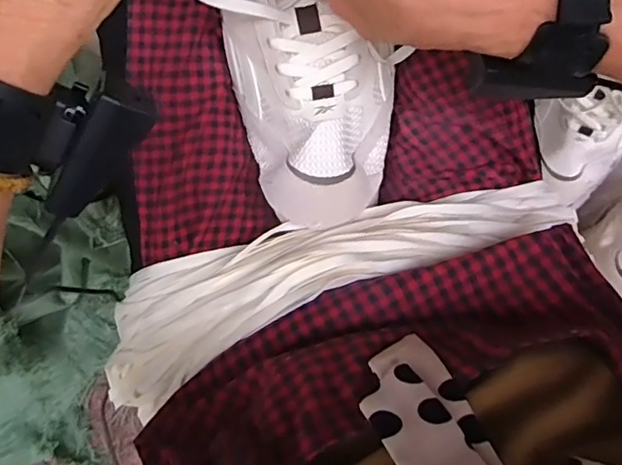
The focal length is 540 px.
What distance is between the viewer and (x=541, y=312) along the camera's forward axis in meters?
0.326

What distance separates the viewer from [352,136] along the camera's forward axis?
39.0 centimetres

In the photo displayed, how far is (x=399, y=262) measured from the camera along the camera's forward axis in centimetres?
35.9

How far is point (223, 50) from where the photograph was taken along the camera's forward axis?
40.9 cm

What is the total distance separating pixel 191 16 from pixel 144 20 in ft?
0.115

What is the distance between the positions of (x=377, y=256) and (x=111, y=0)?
21.9cm

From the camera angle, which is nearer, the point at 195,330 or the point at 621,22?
the point at 621,22

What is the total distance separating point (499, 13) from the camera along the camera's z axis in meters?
0.265

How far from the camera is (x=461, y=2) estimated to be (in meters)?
0.267

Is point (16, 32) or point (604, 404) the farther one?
point (604, 404)

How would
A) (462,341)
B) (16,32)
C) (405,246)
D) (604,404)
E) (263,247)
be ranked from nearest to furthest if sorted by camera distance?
1. (16,32)
2. (604,404)
3. (462,341)
4. (405,246)
5. (263,247)

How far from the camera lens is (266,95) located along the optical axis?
38.7 cm

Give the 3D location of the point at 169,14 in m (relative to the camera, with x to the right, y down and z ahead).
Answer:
(-0.102, -0.158, 0.388)

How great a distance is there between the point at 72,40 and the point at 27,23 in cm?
1.6

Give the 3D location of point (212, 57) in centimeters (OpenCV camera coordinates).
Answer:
(-7.4, -13.2, 40.5)

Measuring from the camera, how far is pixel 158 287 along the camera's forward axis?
396 mm

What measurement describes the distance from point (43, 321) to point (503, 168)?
0.678 m

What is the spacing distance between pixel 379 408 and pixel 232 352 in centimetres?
12.9

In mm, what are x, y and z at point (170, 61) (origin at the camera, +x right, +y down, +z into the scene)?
(-100, -123, 385)

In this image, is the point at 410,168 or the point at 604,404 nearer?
the point at 604,404

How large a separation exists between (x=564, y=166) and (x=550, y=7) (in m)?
0.439

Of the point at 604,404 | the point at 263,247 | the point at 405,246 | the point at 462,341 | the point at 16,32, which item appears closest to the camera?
the point at 16,32

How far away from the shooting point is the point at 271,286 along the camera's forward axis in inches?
14.45
